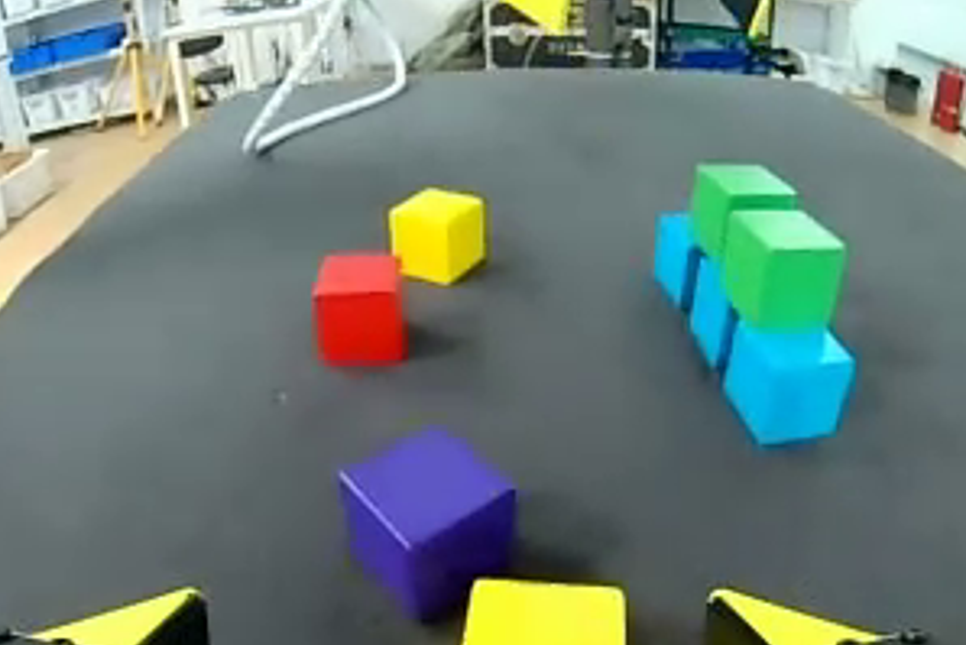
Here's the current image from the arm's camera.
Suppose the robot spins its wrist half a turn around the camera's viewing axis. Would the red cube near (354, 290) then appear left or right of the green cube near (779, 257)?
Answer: right
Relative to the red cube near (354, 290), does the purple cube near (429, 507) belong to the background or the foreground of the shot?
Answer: the foreground
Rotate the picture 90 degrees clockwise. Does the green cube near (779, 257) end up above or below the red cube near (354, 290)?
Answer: below
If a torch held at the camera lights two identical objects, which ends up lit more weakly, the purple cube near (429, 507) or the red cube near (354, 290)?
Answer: the red cube
